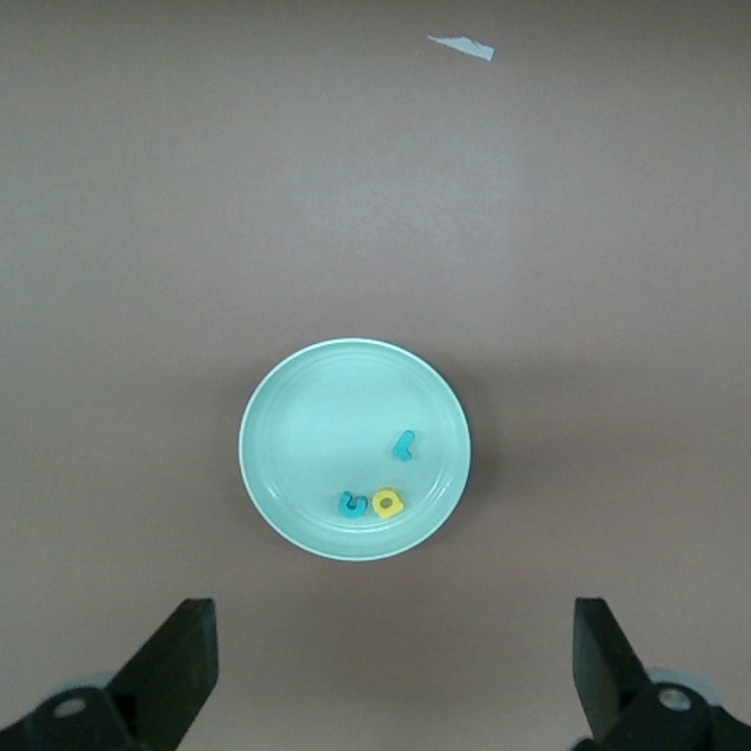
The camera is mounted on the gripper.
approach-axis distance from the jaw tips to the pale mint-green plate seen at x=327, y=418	37.2 centimetres
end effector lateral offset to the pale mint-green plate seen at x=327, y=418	Left: 8.5 centimetres
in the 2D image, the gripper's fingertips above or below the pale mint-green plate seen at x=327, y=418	Below
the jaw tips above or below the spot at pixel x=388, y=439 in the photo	Below
